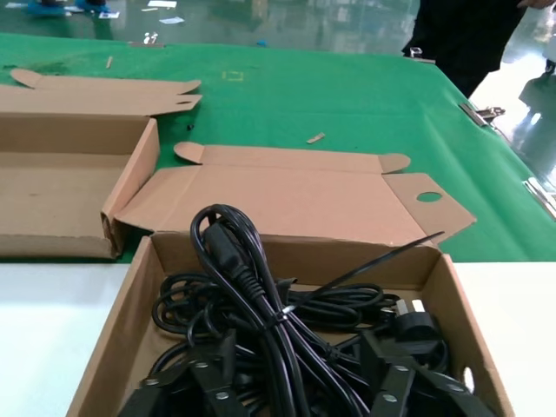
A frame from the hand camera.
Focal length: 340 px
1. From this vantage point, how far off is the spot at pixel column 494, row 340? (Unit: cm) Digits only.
29
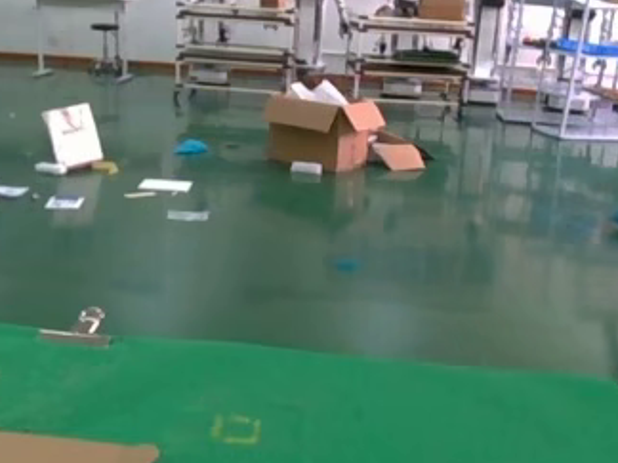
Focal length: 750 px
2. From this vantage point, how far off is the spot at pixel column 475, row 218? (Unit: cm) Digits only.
383
